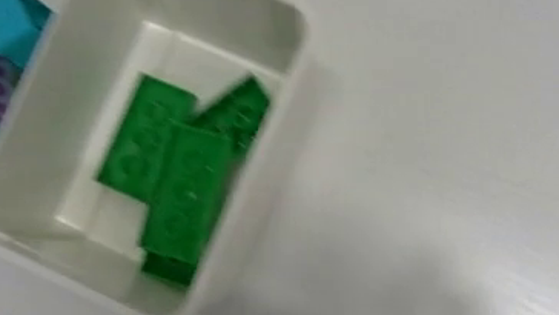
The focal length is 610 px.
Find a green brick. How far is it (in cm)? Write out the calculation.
Position in the image: (162, 106)
Endpoints: (123, 193), (171, 84)
Span in the image = √((171 − 123)² + (193 − 84)²) = 119 px
True span ≈ 6.3 cm
Distance from the camera = focal length × true span ÷ span in the image = 610 × 6.3 ÷ 119 = 32.3 cm
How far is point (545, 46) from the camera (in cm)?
31.5
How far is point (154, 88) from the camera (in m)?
0.321
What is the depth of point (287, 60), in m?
0.297
